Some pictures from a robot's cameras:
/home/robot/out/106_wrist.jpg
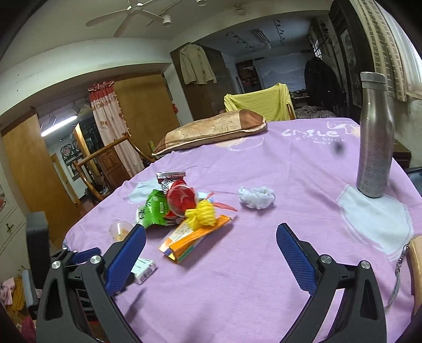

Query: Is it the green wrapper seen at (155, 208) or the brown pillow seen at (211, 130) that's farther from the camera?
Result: the brown pillow
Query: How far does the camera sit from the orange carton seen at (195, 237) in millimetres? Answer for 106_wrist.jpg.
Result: 217 millimeters
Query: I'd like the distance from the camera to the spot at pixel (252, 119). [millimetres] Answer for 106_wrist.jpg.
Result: 690 millimeters
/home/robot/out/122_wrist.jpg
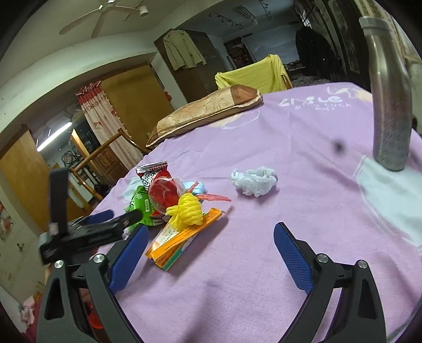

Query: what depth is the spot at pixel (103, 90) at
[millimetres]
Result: 1548 millimeters
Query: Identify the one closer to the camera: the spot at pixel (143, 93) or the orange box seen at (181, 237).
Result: the orange box seen at (181, 237)
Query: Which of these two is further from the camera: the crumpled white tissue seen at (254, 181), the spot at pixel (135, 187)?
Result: the spot at pixel (135, 187)
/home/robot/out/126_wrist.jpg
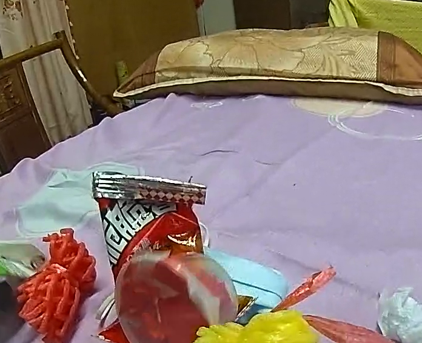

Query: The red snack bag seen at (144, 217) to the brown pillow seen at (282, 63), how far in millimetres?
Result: 512 millimeters
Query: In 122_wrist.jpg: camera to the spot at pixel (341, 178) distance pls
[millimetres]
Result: 167 millimeters
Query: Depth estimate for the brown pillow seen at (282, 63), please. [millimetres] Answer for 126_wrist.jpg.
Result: 621 millimeters
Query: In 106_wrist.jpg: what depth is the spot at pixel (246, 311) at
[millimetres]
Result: 130 millimeters
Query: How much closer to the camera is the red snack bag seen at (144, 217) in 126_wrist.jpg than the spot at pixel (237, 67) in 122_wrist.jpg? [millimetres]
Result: 4228 millimeters
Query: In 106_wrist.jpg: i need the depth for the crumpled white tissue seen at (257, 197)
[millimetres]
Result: 263 millimeters
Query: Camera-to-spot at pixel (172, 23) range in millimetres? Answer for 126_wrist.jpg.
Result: 2472 millimeters
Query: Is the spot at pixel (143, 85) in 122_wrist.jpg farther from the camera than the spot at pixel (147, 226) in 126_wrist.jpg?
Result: yes
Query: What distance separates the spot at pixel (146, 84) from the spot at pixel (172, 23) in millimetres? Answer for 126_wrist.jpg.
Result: 1962 millimeters
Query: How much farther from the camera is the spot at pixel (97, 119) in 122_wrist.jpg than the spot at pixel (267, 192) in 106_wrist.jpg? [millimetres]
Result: 1240 millimeters
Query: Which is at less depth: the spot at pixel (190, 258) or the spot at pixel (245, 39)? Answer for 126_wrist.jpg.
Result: the spot at pixel (190, 258)
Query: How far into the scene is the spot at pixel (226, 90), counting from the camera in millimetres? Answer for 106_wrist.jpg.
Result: 2852 millimeters
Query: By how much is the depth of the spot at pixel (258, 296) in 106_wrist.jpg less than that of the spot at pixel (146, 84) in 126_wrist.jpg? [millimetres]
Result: 579 millimeters
